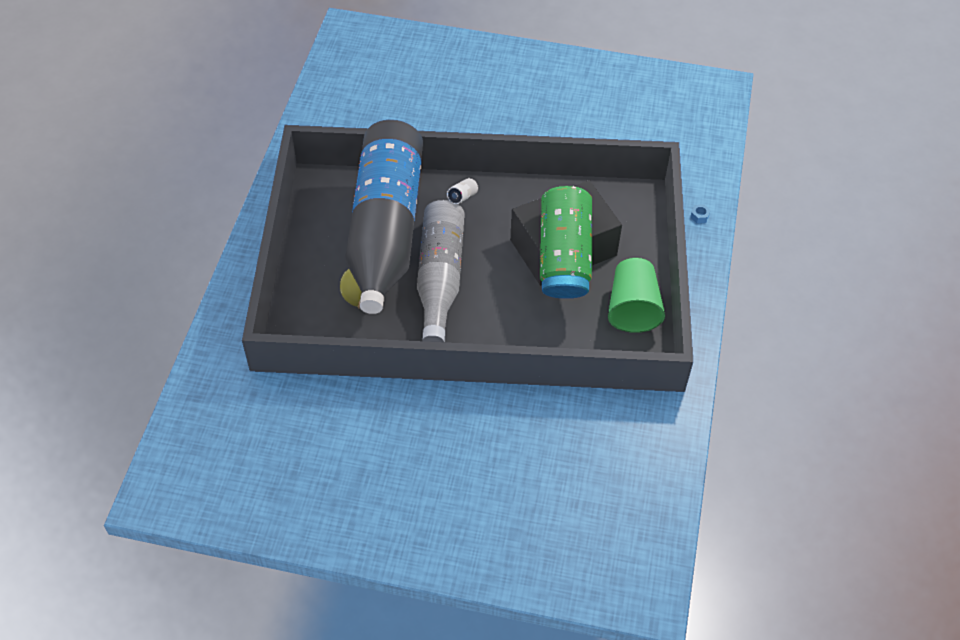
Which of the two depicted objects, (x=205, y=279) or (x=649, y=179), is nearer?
(x=649, y=179)

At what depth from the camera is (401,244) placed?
163.9 centimetres

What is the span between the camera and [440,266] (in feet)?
5.589

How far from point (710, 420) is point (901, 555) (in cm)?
79.3

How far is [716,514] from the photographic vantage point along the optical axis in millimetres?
2255

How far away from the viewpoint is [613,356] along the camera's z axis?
160.4cm

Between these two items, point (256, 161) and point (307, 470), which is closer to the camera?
point (307, 470)

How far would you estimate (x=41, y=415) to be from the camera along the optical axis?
7.745ft

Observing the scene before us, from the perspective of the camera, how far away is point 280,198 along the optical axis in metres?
1.774

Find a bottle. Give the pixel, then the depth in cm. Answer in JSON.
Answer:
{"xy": [384, 209], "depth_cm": 165.6}

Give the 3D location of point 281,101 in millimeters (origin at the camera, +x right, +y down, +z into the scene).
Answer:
(-470, -518, 2870)

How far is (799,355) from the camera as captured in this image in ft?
8.090

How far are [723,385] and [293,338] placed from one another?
1.097 metres

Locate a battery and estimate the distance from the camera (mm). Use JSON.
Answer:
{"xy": [462, 191], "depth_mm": 1762}

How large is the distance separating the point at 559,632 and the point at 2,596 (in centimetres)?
98.6

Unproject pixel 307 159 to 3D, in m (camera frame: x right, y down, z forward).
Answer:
(-0.269, -0.250, 1.886)

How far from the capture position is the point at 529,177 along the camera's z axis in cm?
188.4

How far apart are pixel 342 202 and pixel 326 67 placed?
0.304 m

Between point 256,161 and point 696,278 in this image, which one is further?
point 256,161
